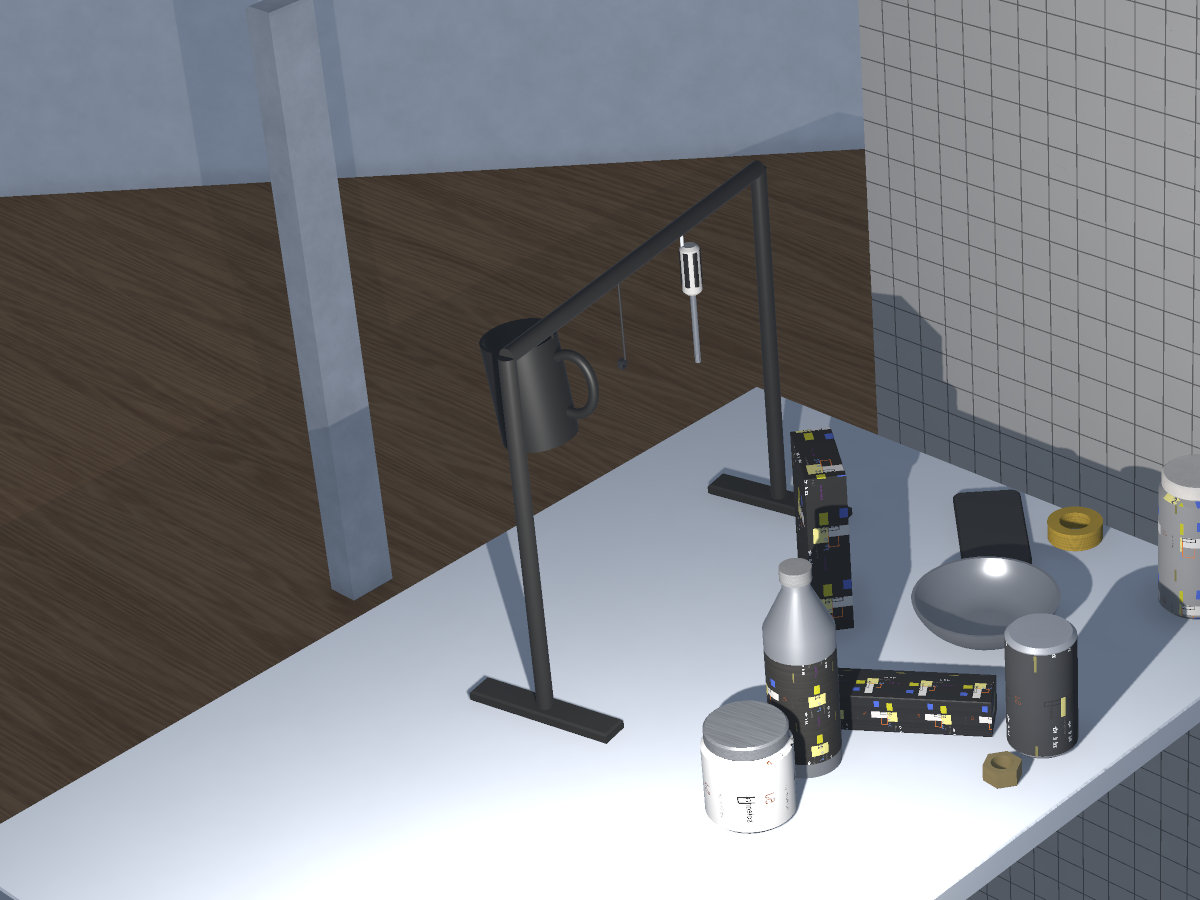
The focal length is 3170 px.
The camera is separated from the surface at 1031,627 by 289 cm.
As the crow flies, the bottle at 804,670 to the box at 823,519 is 24 cm.
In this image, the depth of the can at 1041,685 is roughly 288 cm.
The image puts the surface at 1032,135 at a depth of 341 cm.
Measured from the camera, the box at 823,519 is 307 cm away.
